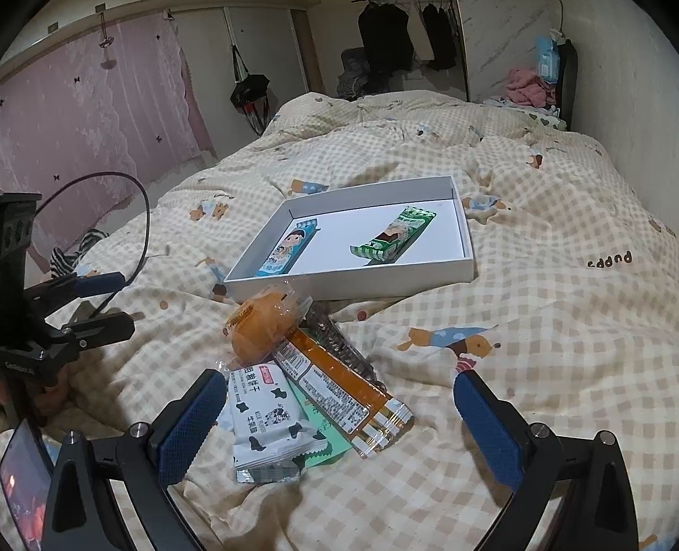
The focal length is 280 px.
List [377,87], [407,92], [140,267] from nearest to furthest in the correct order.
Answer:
[140,267] → [407,92] → [377,87]

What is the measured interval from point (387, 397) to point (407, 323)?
8.0cm

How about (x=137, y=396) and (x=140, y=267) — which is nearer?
(x=137, y=396)

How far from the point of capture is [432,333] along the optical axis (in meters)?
0.188

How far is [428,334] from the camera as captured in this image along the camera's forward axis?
190 mm

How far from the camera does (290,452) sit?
13.9 cm

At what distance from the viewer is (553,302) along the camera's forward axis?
5.22 inches

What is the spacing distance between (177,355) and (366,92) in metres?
2.505

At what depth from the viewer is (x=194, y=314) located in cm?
26.3

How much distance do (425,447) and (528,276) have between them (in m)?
0.136

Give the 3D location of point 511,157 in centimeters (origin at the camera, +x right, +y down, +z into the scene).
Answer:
(27.6, -19.5, 35.4)

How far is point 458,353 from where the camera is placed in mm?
152

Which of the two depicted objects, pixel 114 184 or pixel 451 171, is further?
pixel 114 184

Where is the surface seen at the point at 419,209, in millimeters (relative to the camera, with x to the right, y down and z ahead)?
(107, -90, 354)

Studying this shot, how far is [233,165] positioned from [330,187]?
13.39 inches

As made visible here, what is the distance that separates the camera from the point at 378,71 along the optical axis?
6.301 feet

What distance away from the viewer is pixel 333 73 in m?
2.319

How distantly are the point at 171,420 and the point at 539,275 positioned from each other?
0.222 metres

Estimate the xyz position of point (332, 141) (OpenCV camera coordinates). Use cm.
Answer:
(-1.5, -27.4, 51.4)

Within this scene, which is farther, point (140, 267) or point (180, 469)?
point (140, 267)

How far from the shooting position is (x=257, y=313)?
20.7 centimetres

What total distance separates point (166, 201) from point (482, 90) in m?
2.057

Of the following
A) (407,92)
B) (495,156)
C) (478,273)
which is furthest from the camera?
(407,92)
